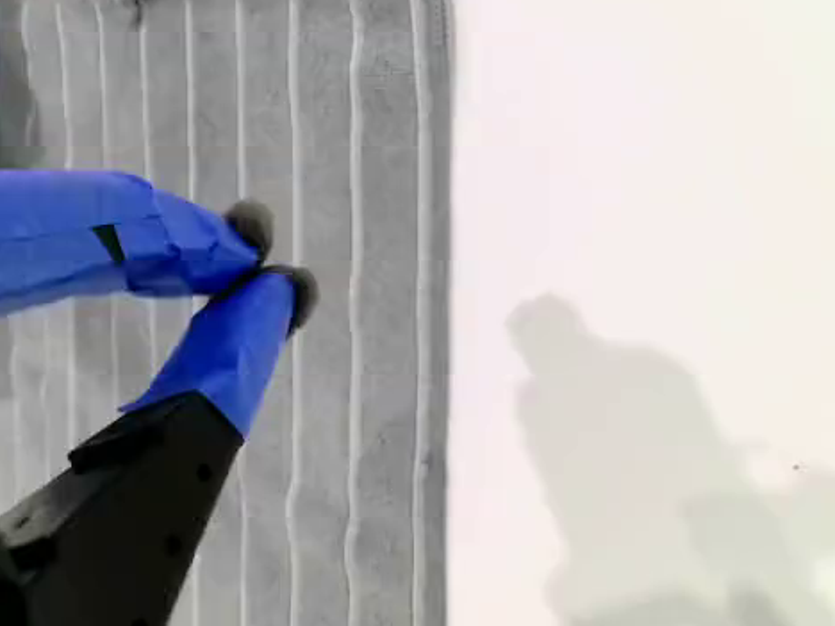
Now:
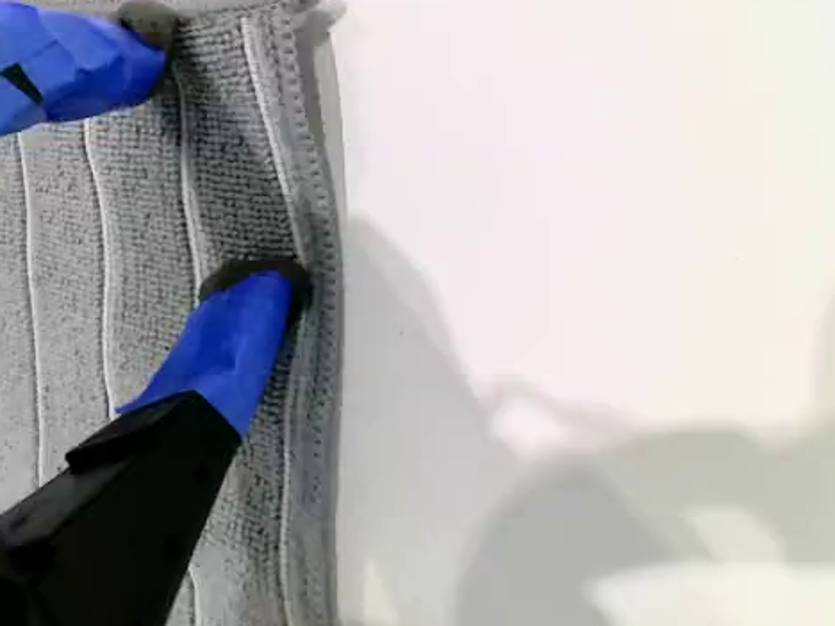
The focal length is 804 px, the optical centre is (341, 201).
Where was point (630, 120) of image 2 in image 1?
[678, 86]
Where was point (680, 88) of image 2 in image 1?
[708, 67]
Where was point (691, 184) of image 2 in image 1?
[712, 123]
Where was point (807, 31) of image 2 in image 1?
[779, 35]
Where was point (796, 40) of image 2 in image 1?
[773, 40]
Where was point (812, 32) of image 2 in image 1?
[782, 36]
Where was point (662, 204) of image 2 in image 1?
[695, 135]
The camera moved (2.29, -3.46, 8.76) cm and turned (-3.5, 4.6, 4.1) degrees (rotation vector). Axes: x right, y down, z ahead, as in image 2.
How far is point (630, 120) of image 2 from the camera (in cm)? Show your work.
In image 1: (678, 86)
Lens distortion: small
Without the rotation = (678, 86) rotated by (3.5, -4.6, -4.1) degrees = (597, 18)
Disparity in y = 18 − 120 = -102 px
Pixels from centre = 18 − 201 = -183 px
Depth = (focal length × move down − pixels from centre × move ahead) / disparity = (804 × (-3.46) − (-183) × 8.76) / (-102) = (-2781.84 − (-1603.08)) / (-102) = -1178.76 / (-102) = 11.6 cm
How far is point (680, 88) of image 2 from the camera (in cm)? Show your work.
In image 1: (708, 67)
Lens distortion: small
Without the rotation = (708, 67) rotated by (3.5, -4.6, -4.1) degrees = (625, -2)
Disparity in y = -2 − 88 = -90 px
Pixels from centre = -2 − 201 = -203 px
Depth = (focal length × move down − pixels from centre × move ahead) / disparity = (804 × (-3.46) − (-203) × 8.76) / (-90) = (-2781.84 − (-1778.28)) / (-90) = -1003.56 / (-90) = 11.2 cm
